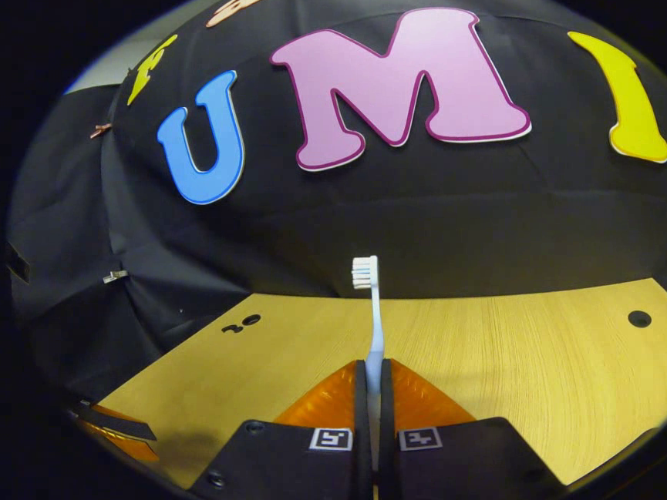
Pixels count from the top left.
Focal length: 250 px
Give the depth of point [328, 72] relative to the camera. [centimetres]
28.2 cm
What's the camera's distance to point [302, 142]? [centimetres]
36.3 cm
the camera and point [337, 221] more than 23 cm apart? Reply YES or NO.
YES
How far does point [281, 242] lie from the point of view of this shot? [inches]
20.2 in
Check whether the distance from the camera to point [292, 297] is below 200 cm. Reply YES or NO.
YES
